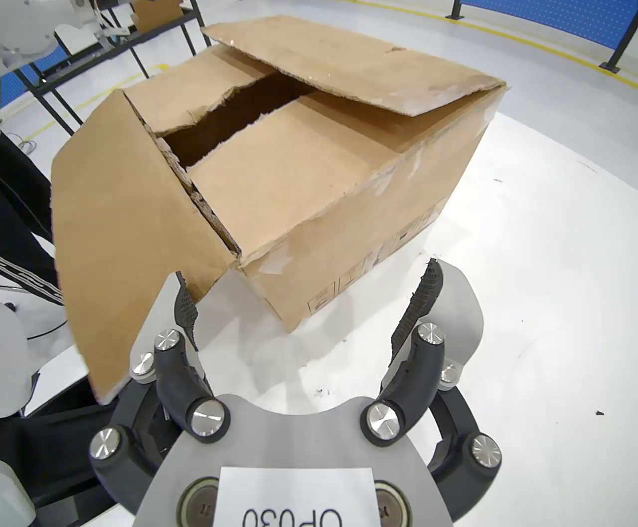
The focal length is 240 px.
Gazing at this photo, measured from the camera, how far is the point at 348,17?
2.409m

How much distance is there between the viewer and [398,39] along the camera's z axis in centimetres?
201.4

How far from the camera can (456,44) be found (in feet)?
5.992

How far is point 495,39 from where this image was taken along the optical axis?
5.850ft

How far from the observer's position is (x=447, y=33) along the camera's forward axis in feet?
6.382

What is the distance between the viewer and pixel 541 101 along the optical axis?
1.325m

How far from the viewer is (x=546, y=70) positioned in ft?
4.854

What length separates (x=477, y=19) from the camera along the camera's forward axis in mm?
1959
